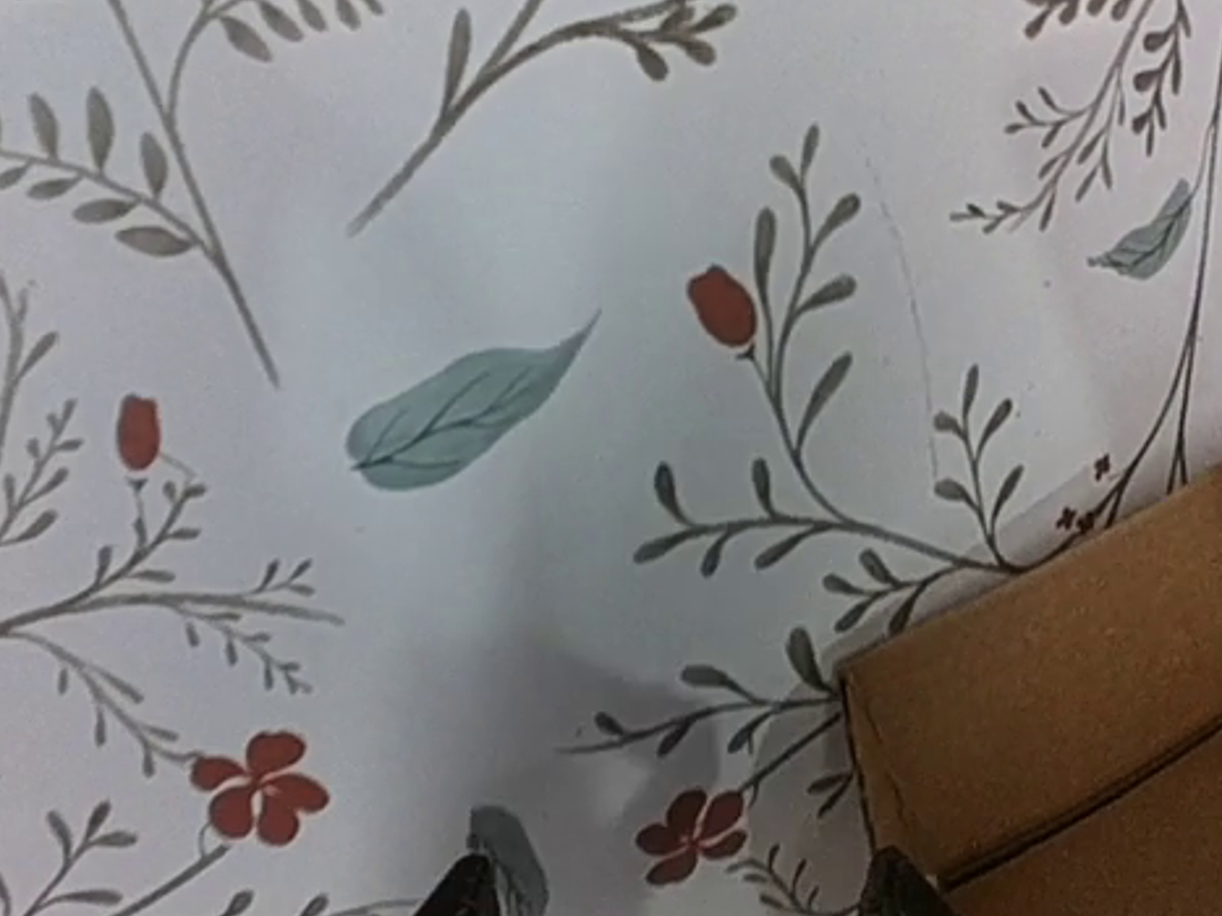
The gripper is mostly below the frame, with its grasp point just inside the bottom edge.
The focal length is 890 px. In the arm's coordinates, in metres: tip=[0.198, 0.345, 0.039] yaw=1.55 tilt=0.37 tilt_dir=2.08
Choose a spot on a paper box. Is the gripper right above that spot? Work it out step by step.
Paper box: pixel (1197, 799)
Spot straight below the gripper: (614, 771)
Error right in the picture ≈ 0.094 m
Error up in the picture ≈ -0.021 m
Picture right, in the arm's axes = (cos(yaw), sin(yaw)) = (cos(1.55), sin(1.55)) = (0.021, 1.000)
Picture up, in the arm's axes = (-sin(yaw), cos(yaw)) = (-1.000, 0.021)
Move = error right * picture right + error up * picture up = 0.094 * (0.021, 1.000) + (-0.021) * (-1.000, 0.021) = (0.023, 0.094) m
Target = tip + move = (0.198, 0.345) + (0.023, 0.094) = (0.221, 0.439) m
Distance to move = sqrt(0.023^2 + 0.094^2) = 0.097 m
Lined up (within 0.02 m)? 0.097 >= 0.02, so no
